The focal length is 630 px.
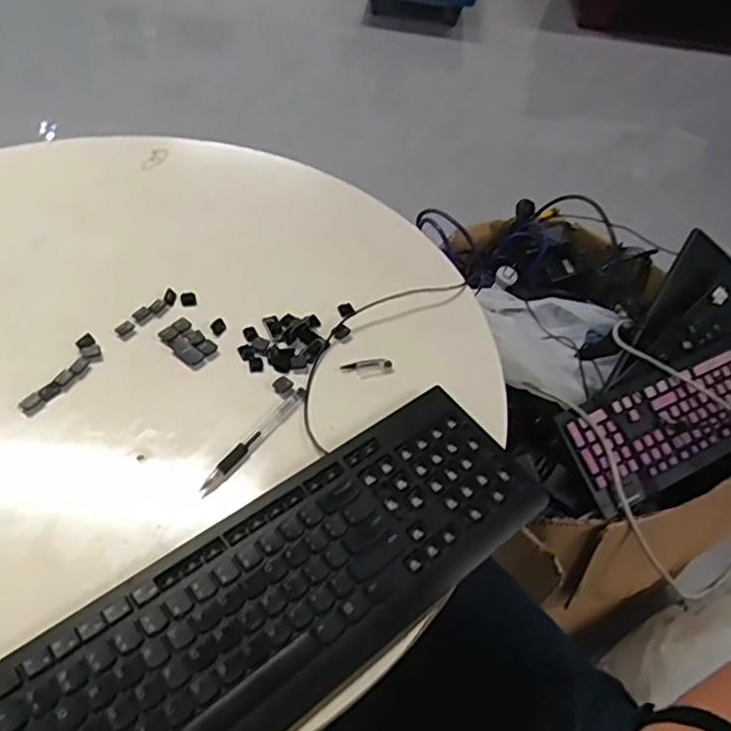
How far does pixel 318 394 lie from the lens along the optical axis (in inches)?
23.17

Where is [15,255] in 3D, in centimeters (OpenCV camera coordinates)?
(-38.5, -12.1, 68.7)

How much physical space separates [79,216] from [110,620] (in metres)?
0.507

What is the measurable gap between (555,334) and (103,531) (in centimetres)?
75.3

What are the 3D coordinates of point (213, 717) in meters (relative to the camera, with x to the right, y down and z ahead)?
(-0.096, 0.222, 0.394)

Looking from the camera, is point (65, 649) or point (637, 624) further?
point (637, 624)

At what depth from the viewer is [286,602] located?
17.50 inches

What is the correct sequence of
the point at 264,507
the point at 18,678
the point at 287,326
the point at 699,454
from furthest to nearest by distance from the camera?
the point at 699,454
the point at 287,326
the point at 264,507
the point at 18,678

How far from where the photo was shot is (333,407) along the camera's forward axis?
22.91 inches

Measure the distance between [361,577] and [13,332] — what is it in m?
0.426

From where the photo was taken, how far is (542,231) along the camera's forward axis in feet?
3.963

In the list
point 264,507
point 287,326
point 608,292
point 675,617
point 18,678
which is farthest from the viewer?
point 608,292

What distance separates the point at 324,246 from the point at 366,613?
1.351 feet

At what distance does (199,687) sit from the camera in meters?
0.403

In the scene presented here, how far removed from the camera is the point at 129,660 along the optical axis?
40.8 centimetres

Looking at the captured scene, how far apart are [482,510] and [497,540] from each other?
0.027m

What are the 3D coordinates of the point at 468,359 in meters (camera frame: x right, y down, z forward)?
(0.107, -0.006, 0.649)

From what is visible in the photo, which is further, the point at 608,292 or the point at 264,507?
the point at 608,292

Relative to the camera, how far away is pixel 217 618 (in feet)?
1.414

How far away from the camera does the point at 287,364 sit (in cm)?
60.6

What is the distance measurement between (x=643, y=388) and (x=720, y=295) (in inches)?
12.01

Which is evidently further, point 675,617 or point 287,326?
point 675,617

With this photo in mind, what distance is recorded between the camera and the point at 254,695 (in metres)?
0.406
